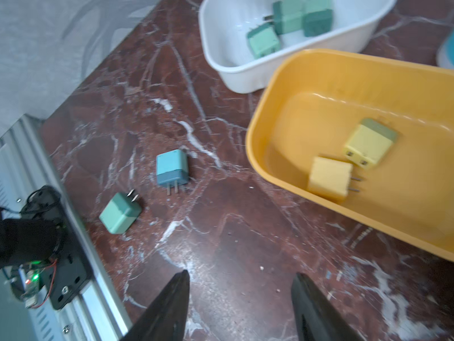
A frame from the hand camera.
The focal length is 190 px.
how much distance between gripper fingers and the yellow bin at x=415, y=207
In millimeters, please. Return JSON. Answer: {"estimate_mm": 233}
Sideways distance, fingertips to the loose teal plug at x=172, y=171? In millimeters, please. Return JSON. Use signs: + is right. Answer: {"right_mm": -99}
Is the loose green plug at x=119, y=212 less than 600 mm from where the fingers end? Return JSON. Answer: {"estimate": true}
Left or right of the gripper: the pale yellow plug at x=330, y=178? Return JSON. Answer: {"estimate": "right"}
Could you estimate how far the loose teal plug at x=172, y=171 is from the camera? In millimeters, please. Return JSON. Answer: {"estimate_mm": 278}
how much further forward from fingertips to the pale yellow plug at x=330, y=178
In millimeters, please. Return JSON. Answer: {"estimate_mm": 132}
